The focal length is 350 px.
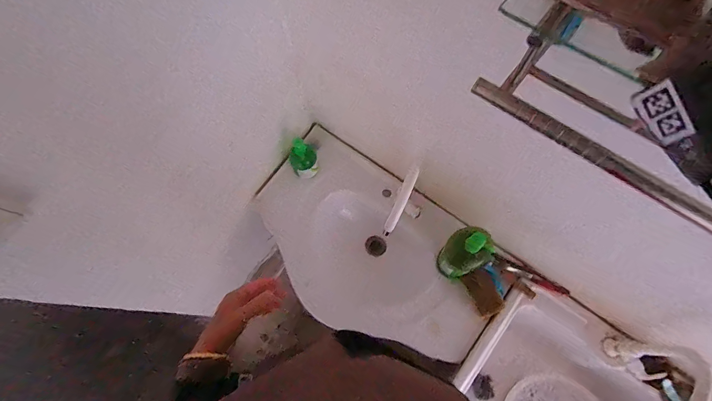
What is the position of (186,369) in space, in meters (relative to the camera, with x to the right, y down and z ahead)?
(-0.223, 0.221, 0.456)

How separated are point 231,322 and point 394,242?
0.62 metres

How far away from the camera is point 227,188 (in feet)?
3.26

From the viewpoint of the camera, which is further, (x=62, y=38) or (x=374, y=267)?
(x=374, y=267)

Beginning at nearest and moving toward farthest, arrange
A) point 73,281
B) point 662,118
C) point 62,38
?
point 662,118 → point 62,38 → point 73,281

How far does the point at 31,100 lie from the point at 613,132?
71.2 centimetres

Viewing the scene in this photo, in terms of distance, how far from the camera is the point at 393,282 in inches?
40.07

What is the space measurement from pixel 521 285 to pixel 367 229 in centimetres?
44.6

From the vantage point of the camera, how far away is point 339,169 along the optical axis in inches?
40.93

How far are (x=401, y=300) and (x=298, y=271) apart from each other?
0.31 m

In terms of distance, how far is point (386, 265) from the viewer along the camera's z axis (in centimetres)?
103.3

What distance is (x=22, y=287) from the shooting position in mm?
627

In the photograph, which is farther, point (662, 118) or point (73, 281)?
point (73, 281)

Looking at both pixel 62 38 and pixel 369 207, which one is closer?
pixel 62 38

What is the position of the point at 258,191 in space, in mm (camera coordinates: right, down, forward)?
(-300, -27, 1068)

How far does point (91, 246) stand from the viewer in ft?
2.35

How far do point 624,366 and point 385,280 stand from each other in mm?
614

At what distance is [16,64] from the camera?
1.419ft

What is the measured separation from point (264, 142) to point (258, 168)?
0.08m

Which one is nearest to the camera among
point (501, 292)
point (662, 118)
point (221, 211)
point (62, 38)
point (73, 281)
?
point (662, 118)

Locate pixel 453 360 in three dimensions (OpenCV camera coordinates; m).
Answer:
(0.251, 0.412, 0.894)

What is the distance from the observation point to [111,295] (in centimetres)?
83.4

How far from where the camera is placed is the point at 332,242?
3.433 feet
